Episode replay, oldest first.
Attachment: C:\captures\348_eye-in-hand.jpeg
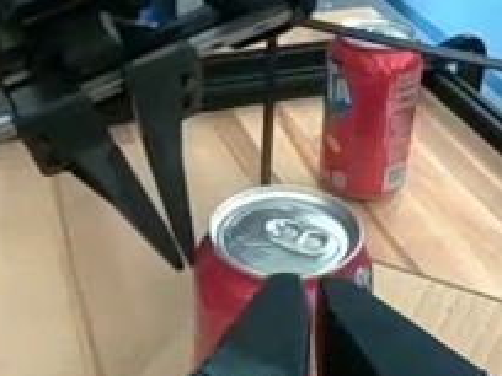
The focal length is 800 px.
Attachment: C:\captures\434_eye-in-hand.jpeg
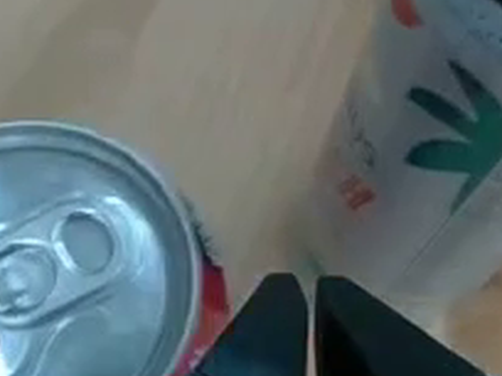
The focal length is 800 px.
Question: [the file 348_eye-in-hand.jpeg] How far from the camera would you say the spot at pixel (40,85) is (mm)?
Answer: 304mm

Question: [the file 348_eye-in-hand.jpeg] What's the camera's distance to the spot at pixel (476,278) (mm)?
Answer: 524mm

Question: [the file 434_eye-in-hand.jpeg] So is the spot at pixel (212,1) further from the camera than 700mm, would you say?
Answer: Nope

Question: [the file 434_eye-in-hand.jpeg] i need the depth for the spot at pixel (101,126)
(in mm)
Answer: 271mm

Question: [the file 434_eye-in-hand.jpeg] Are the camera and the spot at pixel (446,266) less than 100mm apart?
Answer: Nope

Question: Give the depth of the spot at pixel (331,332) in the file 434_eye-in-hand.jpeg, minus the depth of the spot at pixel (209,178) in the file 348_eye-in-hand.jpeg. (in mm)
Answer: -529mm

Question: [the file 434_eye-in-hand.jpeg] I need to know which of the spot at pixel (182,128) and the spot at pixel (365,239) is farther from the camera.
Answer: The spot at pixel (182,128)

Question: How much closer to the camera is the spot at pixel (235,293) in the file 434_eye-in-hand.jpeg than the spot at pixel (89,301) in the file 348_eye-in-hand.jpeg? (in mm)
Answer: 248mm

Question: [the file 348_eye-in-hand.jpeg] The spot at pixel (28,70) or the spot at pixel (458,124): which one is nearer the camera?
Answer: The spot at pixel (28,70)

